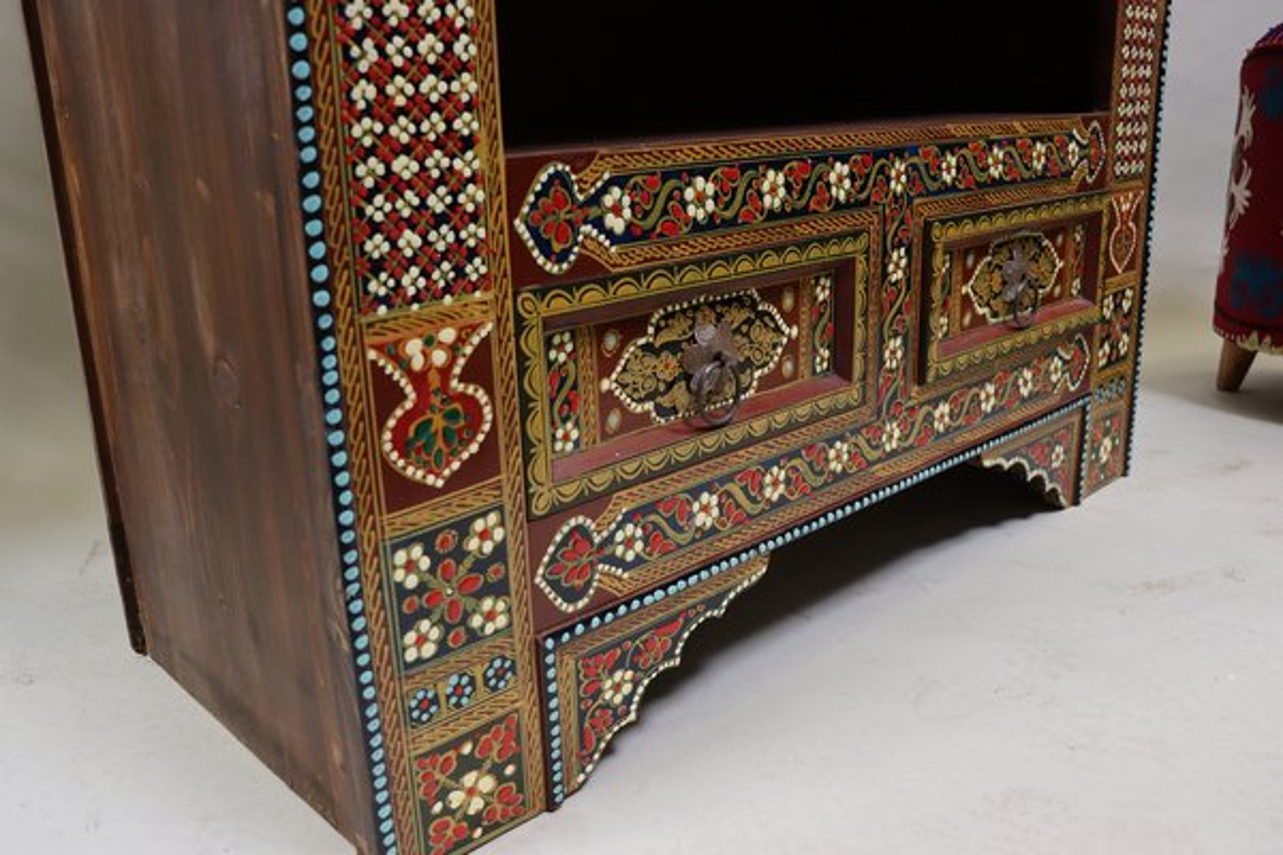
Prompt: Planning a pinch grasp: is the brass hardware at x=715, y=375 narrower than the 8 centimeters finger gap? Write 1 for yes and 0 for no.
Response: 1

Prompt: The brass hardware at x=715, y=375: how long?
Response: roughly 8 centimeters

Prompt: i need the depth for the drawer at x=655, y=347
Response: roughly 149 centimeters

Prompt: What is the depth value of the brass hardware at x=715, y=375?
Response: roughly 152 centimeters

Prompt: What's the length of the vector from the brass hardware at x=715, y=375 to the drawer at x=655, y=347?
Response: roughly 6 centimeters

